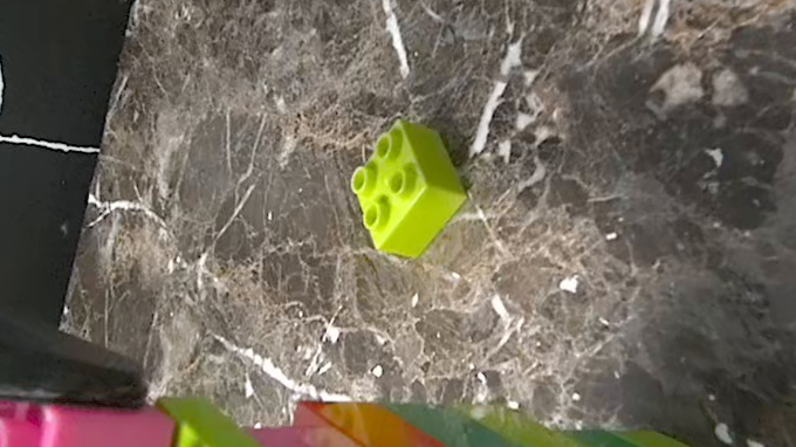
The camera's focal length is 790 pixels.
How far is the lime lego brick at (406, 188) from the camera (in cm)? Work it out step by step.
Real size ≈ 3.8 cm
Edges: (369, 232), (443, 146)
Size in the image = sqrt((443 - 369)^2 + (232 - 146)^2) = 113 px
Distance from the camera = focal length * real size / size in the image = 790 * 3.8 / 113 = 26.6 cm
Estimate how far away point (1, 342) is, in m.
0.119
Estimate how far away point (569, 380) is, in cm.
22.6
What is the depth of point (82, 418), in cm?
12.1
